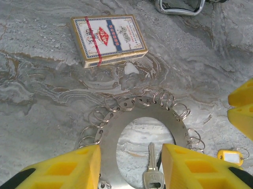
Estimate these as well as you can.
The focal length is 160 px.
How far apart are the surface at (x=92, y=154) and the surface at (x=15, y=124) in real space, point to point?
Taking depth into account, the surface at (x=92, y=154) and the surface at (x=15, y=124) are 11.9cm apart.
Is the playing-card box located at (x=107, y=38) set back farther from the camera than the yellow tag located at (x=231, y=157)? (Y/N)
N
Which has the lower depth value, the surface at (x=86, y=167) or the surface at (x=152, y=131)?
In the comparison between the surface at (x=86, y=167) and the surface at (x=152, y=131), the closer to the camera is the surface at (x=86, y=167).
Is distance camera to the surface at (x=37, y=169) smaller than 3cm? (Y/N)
N
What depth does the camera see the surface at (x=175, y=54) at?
The camera sees the surface at (x=175, y=54) at a depth of 25.4cm.
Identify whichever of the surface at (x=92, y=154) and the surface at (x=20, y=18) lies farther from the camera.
Looking at the surface at (x=92, y=154) and the surface at (x=20, y=18), the one further back is the surface at (x=20, y=18).
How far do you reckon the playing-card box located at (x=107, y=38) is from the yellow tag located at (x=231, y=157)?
The playing-card box located at (x=107, y=38) and the yellow tag located at (x=231, y=157) are 25.6cm apart.
